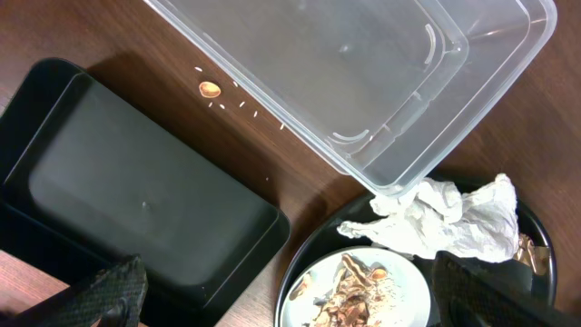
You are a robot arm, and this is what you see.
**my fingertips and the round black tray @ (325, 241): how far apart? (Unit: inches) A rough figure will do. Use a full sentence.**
The straight-line distance between the gripper tips and the round black tray @ (325, 241) is 10 inches.

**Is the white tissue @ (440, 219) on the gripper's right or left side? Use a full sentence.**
To bring the tool in line with the white tissue @ (440, 219), nudge it right.

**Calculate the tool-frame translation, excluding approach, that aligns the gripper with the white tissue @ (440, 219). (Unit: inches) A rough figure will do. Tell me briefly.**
Move 6 inches right and 5 inches down.

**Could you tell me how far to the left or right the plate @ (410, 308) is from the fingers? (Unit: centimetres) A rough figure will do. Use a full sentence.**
The left/right gap between the gripper fingers and the plate @ (410, 308) measures 15 centimetres right.

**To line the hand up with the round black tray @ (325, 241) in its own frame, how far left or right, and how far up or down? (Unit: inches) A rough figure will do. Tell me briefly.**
Go 2 inches right and 6 inches down.

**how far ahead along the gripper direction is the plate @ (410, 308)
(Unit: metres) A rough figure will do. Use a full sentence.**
Measured along the approach axis, the fingertips are short of the plate @ (410, 308) by 0.18 metres.

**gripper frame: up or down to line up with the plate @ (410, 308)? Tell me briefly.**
It's down.

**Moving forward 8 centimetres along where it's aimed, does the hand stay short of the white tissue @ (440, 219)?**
Yes.

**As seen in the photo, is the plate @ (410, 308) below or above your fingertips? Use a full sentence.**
In the photo, the plate @ (410, 308) is below the fingertips.

